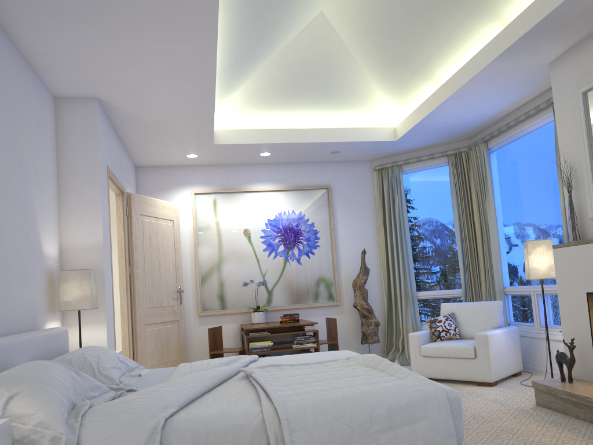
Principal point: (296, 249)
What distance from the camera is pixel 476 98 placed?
4510 mm

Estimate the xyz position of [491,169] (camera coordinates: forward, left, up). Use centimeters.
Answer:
(556, -211, 87)

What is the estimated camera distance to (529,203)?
4943mm

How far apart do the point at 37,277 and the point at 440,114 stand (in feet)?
12.2

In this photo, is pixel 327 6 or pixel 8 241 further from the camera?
pixel 327 6

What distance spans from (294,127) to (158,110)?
176 cm

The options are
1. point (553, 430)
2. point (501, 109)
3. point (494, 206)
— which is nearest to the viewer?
point (553, 430)

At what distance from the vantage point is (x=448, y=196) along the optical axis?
19.7ft

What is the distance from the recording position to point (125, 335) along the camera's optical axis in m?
4.87

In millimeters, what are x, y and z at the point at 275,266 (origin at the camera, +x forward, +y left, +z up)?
(6113, 245, -200)

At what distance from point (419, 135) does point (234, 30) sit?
2.49 metres

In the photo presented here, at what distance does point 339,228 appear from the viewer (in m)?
6.30

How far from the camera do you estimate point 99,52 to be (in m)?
3.20

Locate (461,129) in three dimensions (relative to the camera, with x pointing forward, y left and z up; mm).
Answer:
(5398, -1740, 1268)

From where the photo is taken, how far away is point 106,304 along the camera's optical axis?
381 cm

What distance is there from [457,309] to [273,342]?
2110mm

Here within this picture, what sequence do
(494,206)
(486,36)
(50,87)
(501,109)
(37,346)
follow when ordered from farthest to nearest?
(494,206), (501,109), (486,36), (50,87), (37,346)

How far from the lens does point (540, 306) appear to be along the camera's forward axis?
4773 mm

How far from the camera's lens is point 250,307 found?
19.2 feet

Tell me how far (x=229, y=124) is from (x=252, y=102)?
0.36 meters

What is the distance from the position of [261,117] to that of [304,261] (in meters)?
1.78

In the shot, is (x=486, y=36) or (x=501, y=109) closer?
(x=486, y=36)

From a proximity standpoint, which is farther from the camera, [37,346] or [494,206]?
[494,206]
